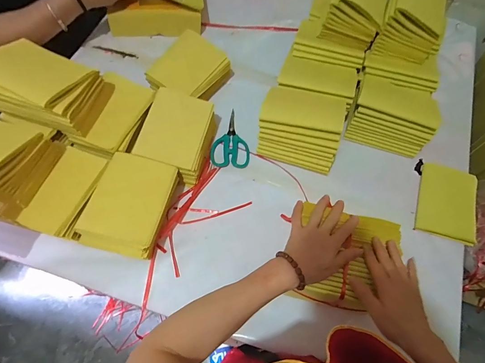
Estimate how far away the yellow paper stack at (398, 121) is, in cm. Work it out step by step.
Endpoints: (354, 106), (436, 131)
Physical span ~ 18.3 cm
Span in the image = sqrt((436 - 354)**2 + (131 - 106)**2) = 86 px
Focal length ~ 290 px
Distance from the camera = focal length * physical span / span in the image = 290 * 18.3 / 86 = 61.7 cm
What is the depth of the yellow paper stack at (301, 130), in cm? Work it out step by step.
Endpoints: (258, 119), (340, 138)
Physical span ~ 17.3 cm
Span in the image = sqrt((340 - 258)**2 + (138 - 119)**2) = 84 px
Distance from the camera = focal length * physical span / span in the image = 290 * 17.3 / 84 = 59.7 cm
